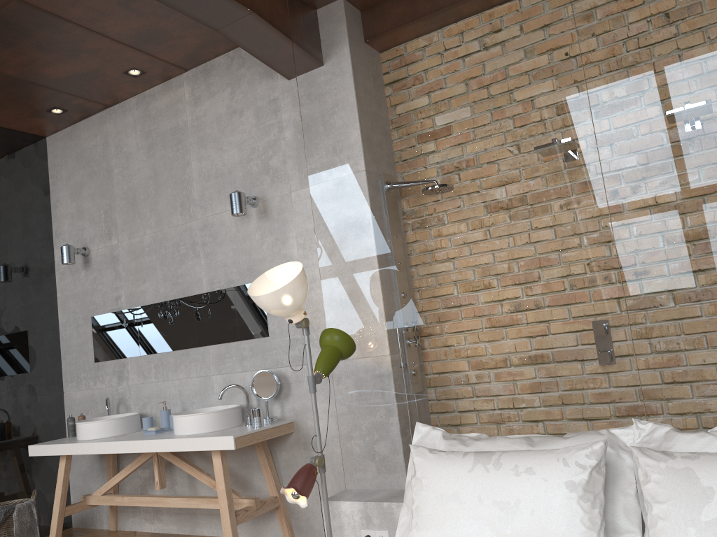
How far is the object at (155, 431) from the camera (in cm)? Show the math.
Edge pixels: (143, 433), (164, 428)
Actual size ~ 14.6 cm
Size in pixels = sqrt((164 - 143)**2 + (433 - 428)**2) = 22 px
Focal length ~ 620 px
Distance = focal length * actual size / size in pixels = 620 * 14.6 / 22 = 411.5 cm
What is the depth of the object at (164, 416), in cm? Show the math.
Edge pixels: (164, 401), (167, 431)
Actual size ~ 21.3 cm
Size in pixels = sqrt((167 - 164)**2 + (431 - 401)**2) = 30 px
Distance = focal length * actual size / size in pixels = 620 * 21.3 / 30 = 440.2 cm
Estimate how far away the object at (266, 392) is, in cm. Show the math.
Edge pixels: (273, 373), (264, 422)
Actual size ~ 32.3 cm
Size in pixels = sqrt((273 - 264)**2 + (422 - 373)**2) = 50 px
Distance = focal length * actual size / size in pixels = 620 * 32.3 / 50 = 400.5 cm
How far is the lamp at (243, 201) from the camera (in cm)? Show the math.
Edge pixels: (230, 202), (258, 202)
Actual size ~ 19.1 cm
Size in pixels = 258 - 230 = 28 px
Distance = focal length * actual size / size in pixels = 620 * 19.1 / 28 = 422.9 cm
